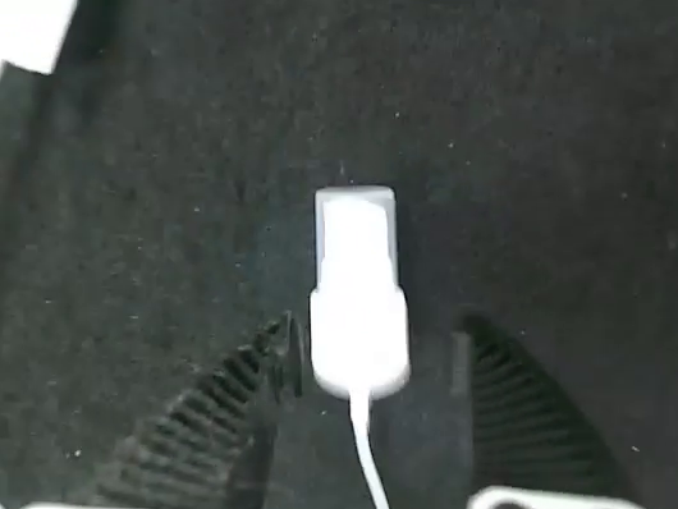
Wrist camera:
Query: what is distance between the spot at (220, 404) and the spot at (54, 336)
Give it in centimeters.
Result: 6.8 cm
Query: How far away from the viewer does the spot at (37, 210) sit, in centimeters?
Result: 13.7 cm
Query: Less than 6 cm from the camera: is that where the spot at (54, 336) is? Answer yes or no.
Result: no
